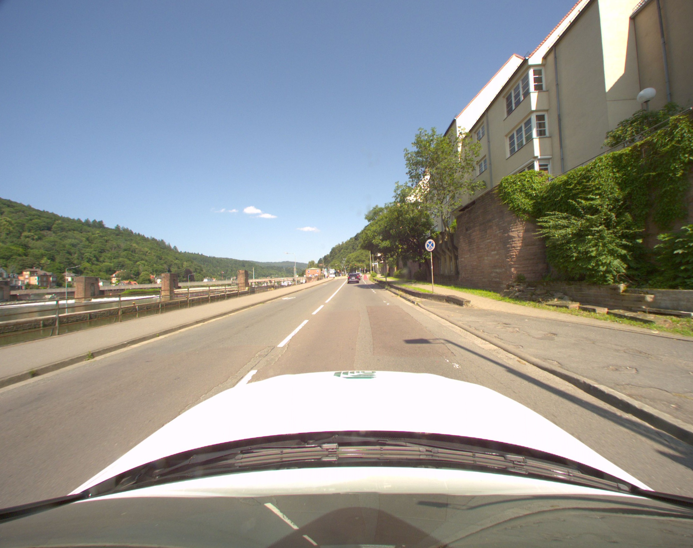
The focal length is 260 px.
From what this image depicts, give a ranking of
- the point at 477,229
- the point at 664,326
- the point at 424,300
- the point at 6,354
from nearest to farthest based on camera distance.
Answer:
the point at 664,326 < the point at 6,354 < the point at 424,300 < the point at 477,229

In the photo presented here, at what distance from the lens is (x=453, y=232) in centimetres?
2059

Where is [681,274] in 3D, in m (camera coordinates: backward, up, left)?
(-6.37, -0.06, -8.10)

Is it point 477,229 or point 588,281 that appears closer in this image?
point 588,281

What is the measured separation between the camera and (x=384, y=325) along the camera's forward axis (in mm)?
7623

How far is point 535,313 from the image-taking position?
7993 mm

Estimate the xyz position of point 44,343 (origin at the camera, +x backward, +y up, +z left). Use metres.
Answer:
(-6.75, -1.84, 7.99)

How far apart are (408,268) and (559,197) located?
28743 mm

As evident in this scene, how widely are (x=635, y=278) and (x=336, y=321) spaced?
29.2 feet

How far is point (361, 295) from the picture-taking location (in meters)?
18.6

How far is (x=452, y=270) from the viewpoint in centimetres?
2265

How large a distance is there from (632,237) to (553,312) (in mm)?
3288

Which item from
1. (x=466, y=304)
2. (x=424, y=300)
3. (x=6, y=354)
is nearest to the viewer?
(x=6, y=354)

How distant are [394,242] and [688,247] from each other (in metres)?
18.5

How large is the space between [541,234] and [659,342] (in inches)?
326

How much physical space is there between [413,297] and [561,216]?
7378 mm

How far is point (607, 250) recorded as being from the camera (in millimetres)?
7859

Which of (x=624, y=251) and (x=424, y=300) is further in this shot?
(x=424, y=300)

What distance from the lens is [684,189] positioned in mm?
6651

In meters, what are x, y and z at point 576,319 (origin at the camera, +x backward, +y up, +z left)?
(-6.76, -1.21, -5.86)

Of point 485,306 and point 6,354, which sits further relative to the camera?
point 485,306

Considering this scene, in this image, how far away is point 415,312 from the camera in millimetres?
9736

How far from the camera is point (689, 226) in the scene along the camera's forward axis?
623 cm
